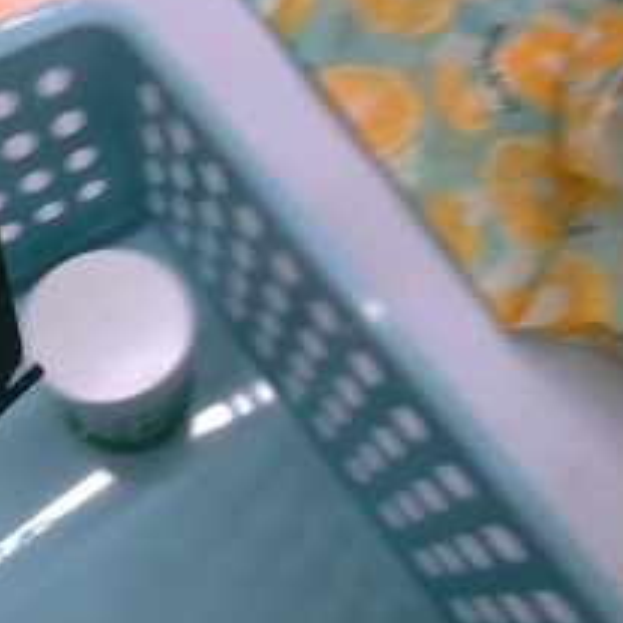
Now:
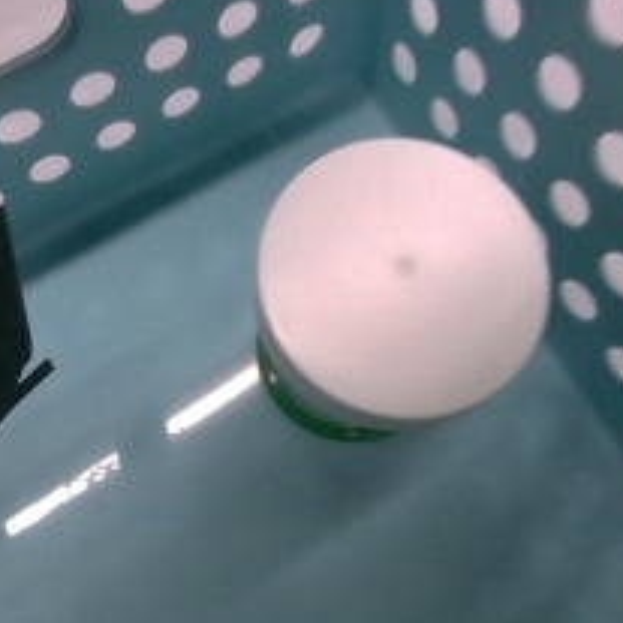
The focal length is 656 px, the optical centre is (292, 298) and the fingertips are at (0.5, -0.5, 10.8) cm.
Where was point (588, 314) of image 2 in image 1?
[269, 352]
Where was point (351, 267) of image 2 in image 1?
[78, 325]
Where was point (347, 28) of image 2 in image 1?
[122, 181]
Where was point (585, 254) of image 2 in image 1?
[252, 312]
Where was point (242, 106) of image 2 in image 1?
[56, 232]
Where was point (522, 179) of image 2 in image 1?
[211, 268]
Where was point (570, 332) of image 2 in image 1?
[268, 370]
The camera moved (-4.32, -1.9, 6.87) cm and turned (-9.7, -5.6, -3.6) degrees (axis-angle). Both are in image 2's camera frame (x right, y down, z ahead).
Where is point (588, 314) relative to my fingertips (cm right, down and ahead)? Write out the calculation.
Same point in image 1: (269, 352)
Lens distortion: small
With the camera's turn undone = (269, 352) rotated by (9.7, 5.6, 3.6) degrees = (333, 241)
Disparity in x = 333 − 588 = -255 px
Pixels from centre = 333 − 292 = 41 px
Depth = (focal length × move right − pixels from centre × move ahead) ÷ disparity = (656 × (-4.32) − 41 × 6.87) ÷ (-255) = (-2833.92 − 281.67) ÷ (-255) = -3115.59 ÷ (-255) = 12.2 cm
Right of the camera = (x − centre x) × depth ÷ focal length = (588 − 292) × 12.2 ÷ 656 = 5.5 cm
Down from the camera = (y − centre y) × depth ÷ focal length = (314 − 298) × 12.2 ÷ 656 = 0.3 cm
From the fingertips = (right, down, depth) − fingertips = (5.5, 0.3, 12.2) − (0.5, -0.5, 10.8) = (5.0, 0.8, 1.4) cm
Would closing now pinch that exact spot? no
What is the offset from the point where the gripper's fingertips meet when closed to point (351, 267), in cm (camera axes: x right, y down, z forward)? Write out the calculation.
Same point in image 1: (78, 325)
Lens distortion: small
With the camera's turn undone = (78, 325) rotated by (9.7, 5.6, 3.6) degrees = (148, 203)
Disparity in x = 148 − 351 = -203 px
Pixels from centre = 148 − 292 = -144 px
Depth = (focal length × move right − pixels from centre × move ahead) ÷ disparity = (656 × (-4.32) − (-144) × 6.87) ÷ (-203) = (-2833.92 − (-989.28)) ÷ (-203) = -1844.64 ÷ (-203) = 9.1 cm
Right of the camera = (x − centre x) × depth ÷ focal length = (351 − 292) × 9.1 ÷ 656 = 0.8 cm
Down from the camera = (y − centre y) × depth ÷ focal length = (267 − 298) × 9.1 ÷ 656 = -0.4 cm
From the fingertips = (right, down, depth) − fingertips = (0.8, -0.4, 9.1) − (0.5, -0.5, 10.8) = (0.3, 0.1, -1.7) cm
Would closing now pinch that exact spot? yes
